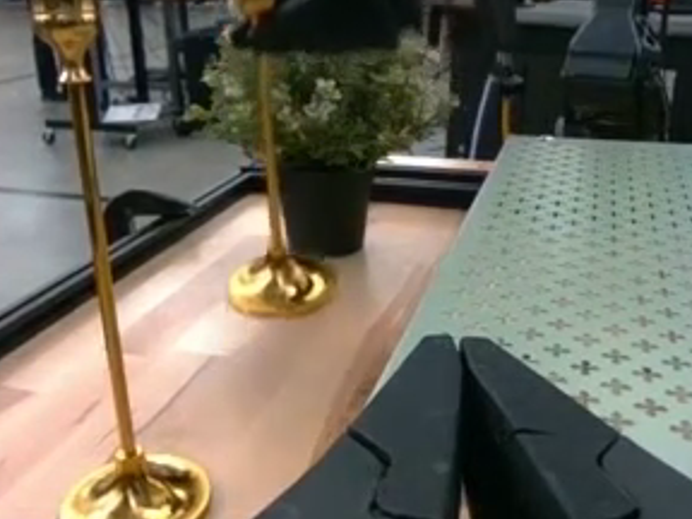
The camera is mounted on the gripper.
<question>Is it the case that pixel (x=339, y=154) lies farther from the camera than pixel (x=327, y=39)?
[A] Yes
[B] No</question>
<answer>[A]</answer>
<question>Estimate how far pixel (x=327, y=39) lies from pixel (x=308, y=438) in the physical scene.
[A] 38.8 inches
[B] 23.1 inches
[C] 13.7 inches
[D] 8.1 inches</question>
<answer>[D]</answer>
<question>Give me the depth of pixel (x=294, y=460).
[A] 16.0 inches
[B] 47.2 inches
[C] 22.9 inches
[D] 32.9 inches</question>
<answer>[A]</answer>
